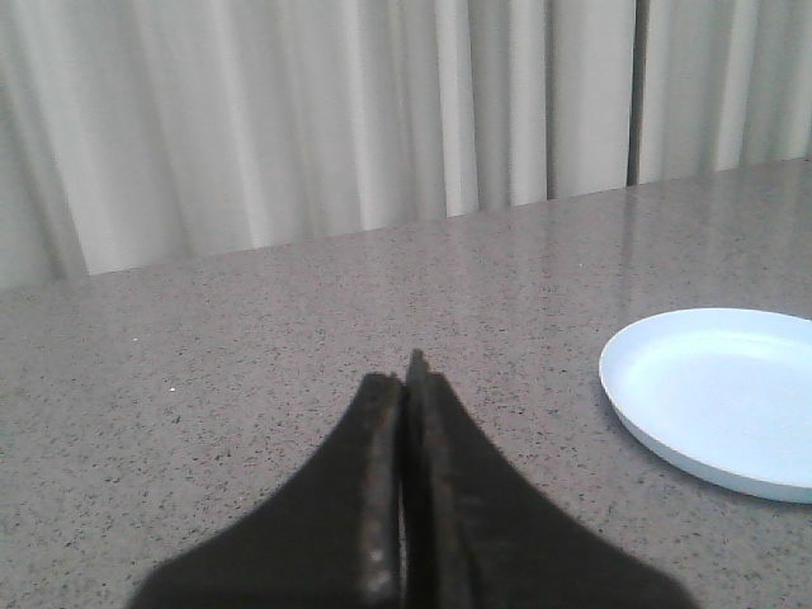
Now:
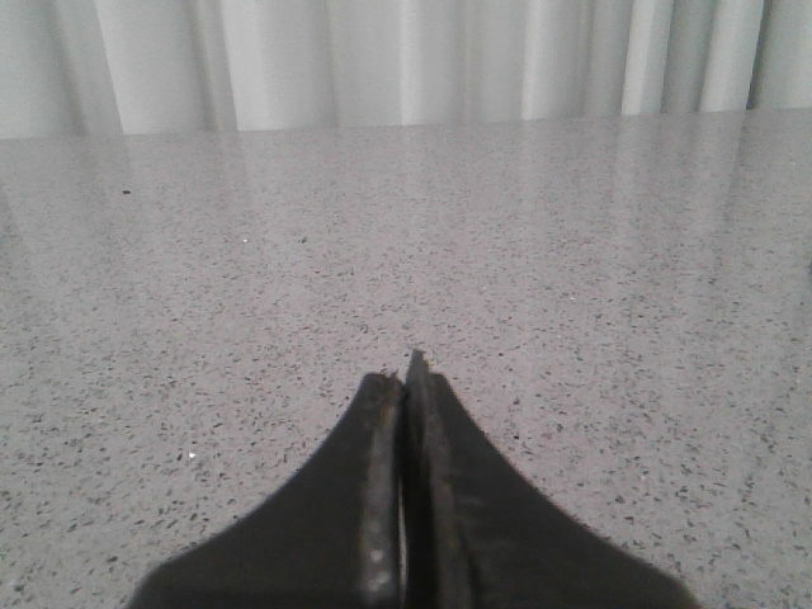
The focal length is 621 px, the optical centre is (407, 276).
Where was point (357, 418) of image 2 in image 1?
on the gripper
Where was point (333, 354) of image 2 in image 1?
hidden
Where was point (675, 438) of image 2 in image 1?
hidden
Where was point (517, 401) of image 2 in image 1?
hidden
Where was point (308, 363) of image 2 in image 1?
hidden
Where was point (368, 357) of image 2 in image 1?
hidden
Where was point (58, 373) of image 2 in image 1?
out of view
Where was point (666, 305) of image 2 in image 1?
hidden
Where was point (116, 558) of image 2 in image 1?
out of view
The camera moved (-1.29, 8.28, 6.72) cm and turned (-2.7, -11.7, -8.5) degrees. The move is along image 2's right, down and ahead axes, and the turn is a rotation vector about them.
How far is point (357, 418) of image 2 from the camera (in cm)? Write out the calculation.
In image 1: it moves with the camera, so can't triangulate
Depth ≈ 9.9 cm
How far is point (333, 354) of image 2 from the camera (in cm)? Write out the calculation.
In image 1: hidden, so can't triangulate
Depth ≈ 27.3 cm
